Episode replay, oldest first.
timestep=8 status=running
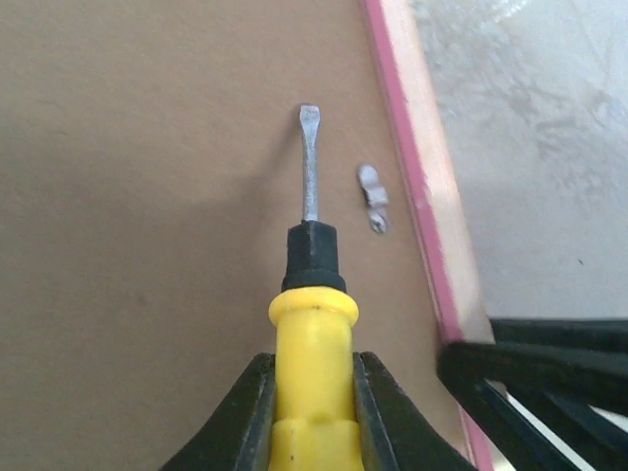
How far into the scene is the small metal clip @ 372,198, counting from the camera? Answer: about 15.2cm
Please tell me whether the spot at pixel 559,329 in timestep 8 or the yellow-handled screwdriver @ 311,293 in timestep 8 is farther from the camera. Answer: the spot at pixel 559,329 in timestep 8
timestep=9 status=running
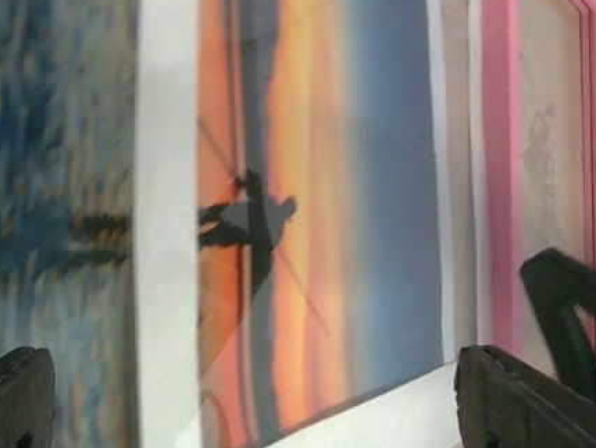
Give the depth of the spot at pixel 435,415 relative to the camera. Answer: about 33.2cm
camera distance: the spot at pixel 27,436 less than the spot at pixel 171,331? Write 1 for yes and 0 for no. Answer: 1
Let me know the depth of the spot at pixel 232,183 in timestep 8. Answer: about 12.7cm
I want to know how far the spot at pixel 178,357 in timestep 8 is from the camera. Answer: about 11.2cm
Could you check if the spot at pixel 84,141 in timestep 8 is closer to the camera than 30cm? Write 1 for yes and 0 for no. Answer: 1
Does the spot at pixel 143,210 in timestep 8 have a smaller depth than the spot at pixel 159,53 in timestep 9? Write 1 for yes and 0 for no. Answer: 1
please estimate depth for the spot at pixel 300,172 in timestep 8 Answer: about 14.1cm
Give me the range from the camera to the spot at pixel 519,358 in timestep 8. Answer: about 11.9cm
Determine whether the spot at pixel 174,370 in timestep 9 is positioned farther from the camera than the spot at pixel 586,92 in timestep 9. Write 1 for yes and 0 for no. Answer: 0
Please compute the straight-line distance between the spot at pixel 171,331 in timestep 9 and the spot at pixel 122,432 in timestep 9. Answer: about 3.2cm
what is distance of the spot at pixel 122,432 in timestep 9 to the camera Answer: about 16.0cm
